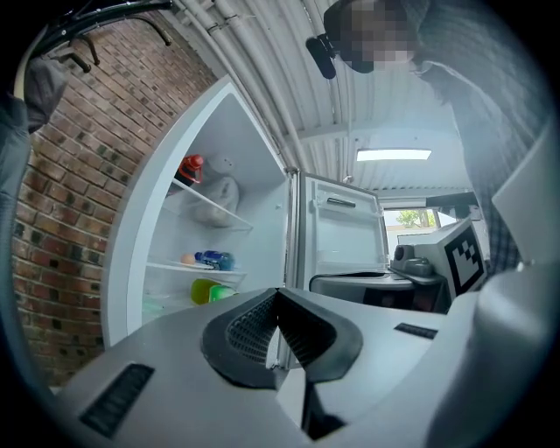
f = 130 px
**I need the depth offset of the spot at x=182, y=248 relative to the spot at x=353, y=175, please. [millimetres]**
-1934 mm

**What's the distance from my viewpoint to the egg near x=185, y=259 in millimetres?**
316 mm

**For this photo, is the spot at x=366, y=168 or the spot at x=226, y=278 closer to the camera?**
The spot at x=226, y=278

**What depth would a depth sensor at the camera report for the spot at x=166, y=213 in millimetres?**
449 mm

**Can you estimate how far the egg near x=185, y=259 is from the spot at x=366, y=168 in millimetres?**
3030 mm

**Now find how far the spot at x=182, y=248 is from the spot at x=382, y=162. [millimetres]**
3141 mm

